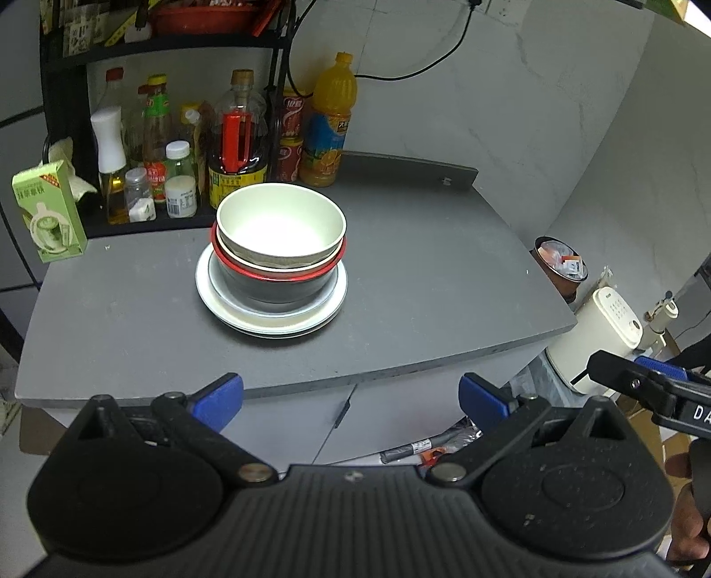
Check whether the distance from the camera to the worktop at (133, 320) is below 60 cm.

yep

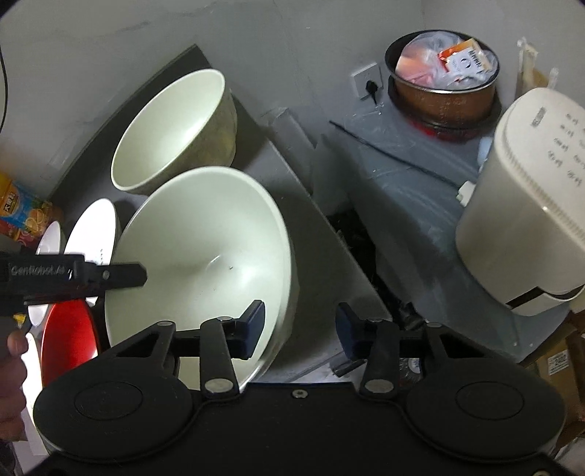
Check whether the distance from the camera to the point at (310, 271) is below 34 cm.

yep

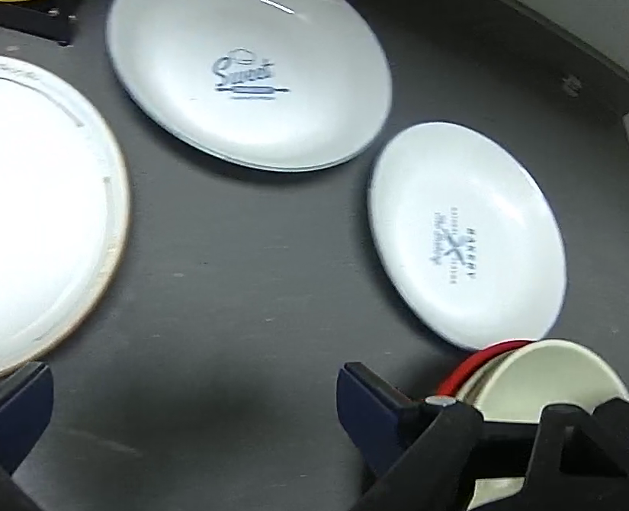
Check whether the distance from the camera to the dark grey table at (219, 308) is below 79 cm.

yep

